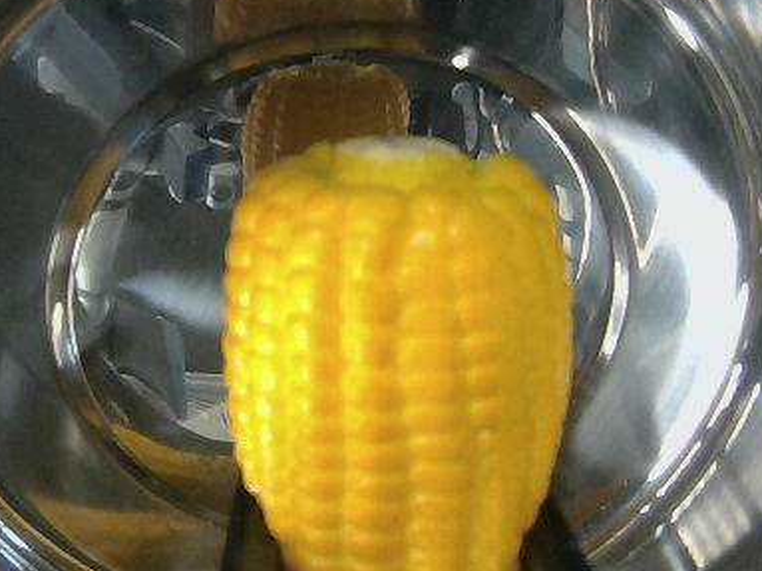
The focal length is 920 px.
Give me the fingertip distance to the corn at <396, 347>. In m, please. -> 0.052
